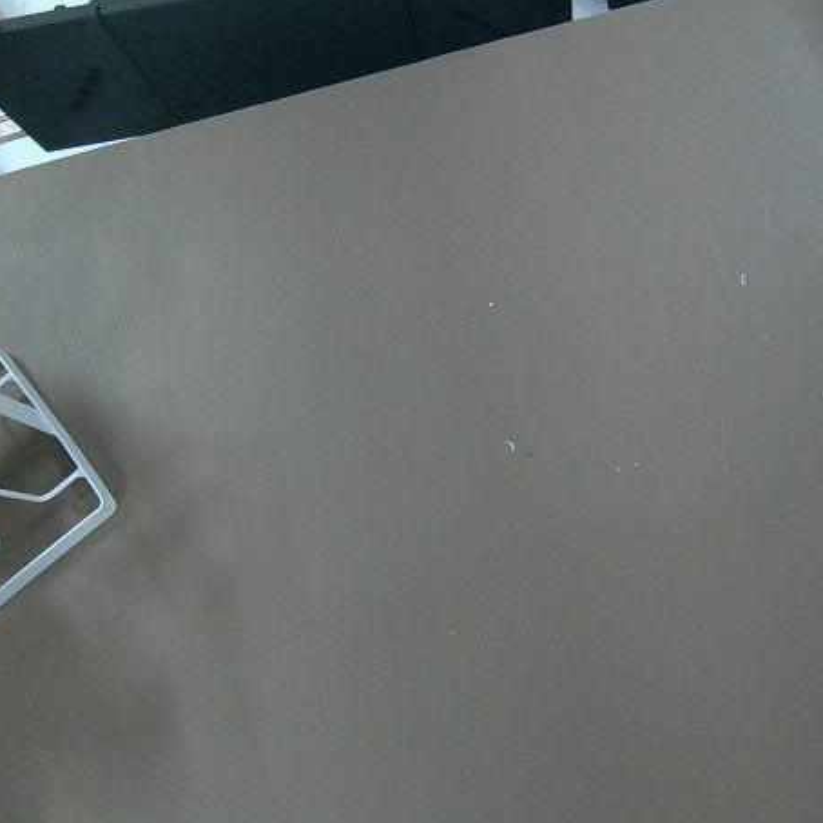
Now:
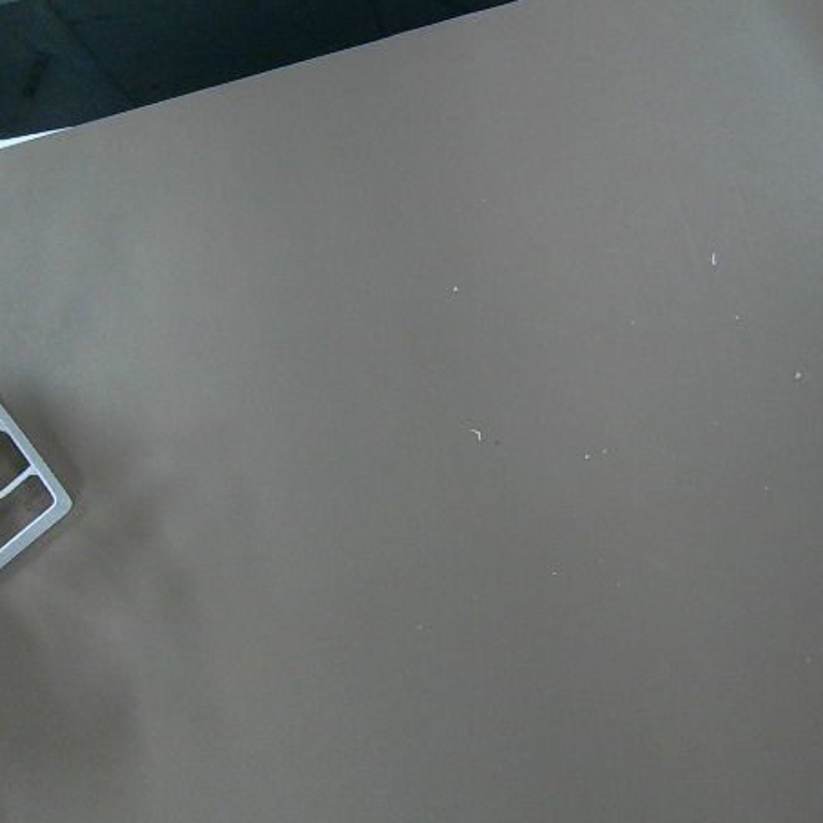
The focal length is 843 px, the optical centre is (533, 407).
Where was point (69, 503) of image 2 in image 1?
[115, 505]
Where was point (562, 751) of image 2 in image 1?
[591, 756]
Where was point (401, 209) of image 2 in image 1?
[438, 226]
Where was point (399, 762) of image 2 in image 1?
[431, 763]
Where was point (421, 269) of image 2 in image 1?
[457, 284]
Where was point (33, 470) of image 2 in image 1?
[80, 472]
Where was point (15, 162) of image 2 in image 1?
[62, 174]
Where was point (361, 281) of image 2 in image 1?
[399, 295]
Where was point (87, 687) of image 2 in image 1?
[129, 685]
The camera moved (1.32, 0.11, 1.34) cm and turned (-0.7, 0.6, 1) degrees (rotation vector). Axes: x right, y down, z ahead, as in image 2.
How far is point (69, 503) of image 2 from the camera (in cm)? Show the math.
Match in image 1: (115, 505)
Lens distortion: small
Without the rotation = (115, 505) rotated by (0.7, -0.6, -1) degrees = (106, 502)
Disparity in x = 106 - 69 = 37 px
Pixels from centre = 106 - 533 = -427 px
Depth = (focal length * move right - pixels from centre * move ahead) / disparity = (843 * 1.32 - (-427) * 1.34) / 37 = (1112.76 - (-572.18)) / 37 = 1684.94 / 37 = 45.5 cm
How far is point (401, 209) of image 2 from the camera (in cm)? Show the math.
Match in image 1: (438, 226)
Lens distortion: small
Without the rotation = (438, 226) rotated by (0.7, -0.6, -1) degrees = (426, 217)
Disparity in x = 426 - 401 = 25 px
Pixels from centre = 426 - 533 = -107 px
Depth = (focal length * move right - pixels from centre * move ahead) / disparity = (843 * 1.32 - (-107) * 1.34) / 25 = (1112.76 - (-143.38)) / 25 = 1256.14 / 25 = 50.2 cm
